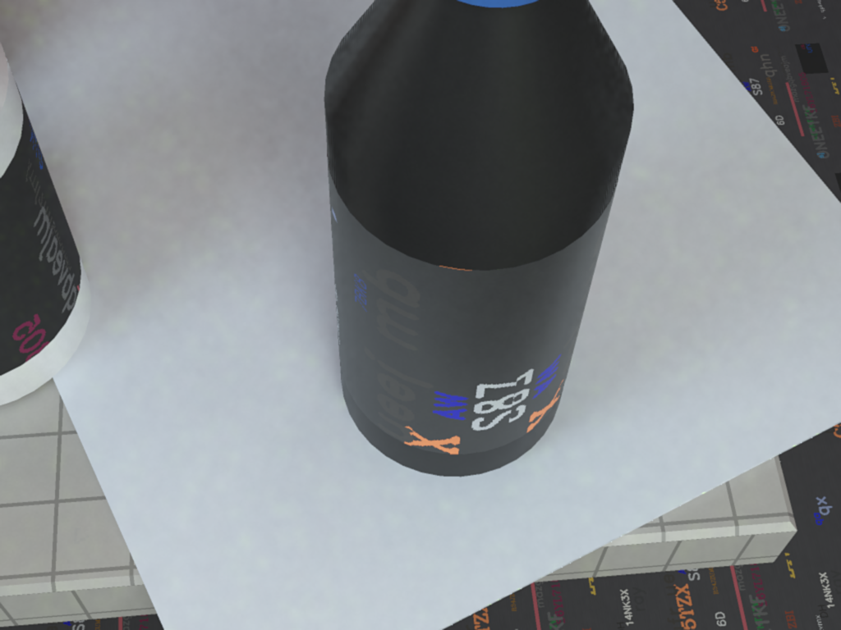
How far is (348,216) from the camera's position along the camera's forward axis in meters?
0.271

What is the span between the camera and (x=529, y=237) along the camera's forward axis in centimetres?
25.5

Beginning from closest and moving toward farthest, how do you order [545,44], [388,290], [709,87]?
[545,44], [388,290], [709,87]

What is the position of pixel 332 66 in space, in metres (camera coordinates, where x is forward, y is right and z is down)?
(0.262, -0.018, -0.049)

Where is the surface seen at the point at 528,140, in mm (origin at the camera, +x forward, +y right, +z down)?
(240, 20, -32)

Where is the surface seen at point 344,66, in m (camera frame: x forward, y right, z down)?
(0.255, -0.015, -0.048)

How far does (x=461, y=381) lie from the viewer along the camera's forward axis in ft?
0.998

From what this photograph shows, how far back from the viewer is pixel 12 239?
0.313 m

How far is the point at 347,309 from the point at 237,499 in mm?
71

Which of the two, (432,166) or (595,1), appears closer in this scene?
(432,166)

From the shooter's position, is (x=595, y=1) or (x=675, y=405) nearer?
(x=675, y=405)

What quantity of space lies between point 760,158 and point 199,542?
20.6 cm

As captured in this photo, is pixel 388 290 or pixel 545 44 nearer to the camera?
pixel 545 44

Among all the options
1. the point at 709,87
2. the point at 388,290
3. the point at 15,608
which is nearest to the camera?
the point at 388,290

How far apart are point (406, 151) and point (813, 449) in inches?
38.68

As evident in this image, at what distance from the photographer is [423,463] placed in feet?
1.140

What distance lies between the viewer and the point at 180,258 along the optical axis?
1.264 feet

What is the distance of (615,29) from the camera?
43.4cm

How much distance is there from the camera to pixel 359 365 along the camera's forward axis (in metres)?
0.324

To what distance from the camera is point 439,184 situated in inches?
9.62

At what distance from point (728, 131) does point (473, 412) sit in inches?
5.94

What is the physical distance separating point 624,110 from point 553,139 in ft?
0.074
